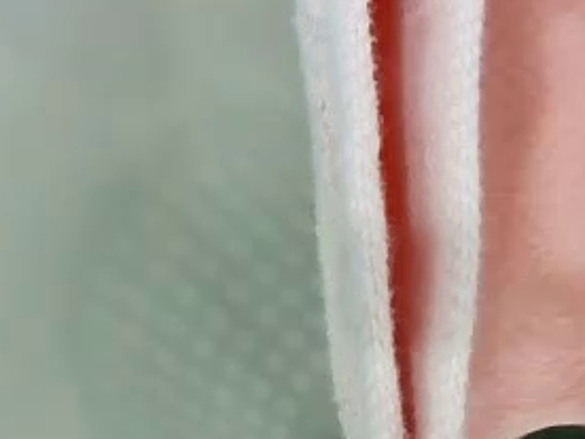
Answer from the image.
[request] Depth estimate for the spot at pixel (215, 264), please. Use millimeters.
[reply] The camera is 509 mm from the spot at pixel (215, 264).
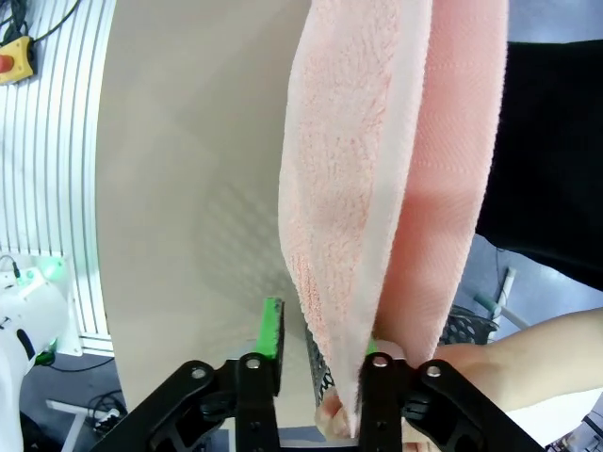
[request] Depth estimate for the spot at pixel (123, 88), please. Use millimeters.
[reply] The camera is 407 mm from the spot at pixel (123, 88).
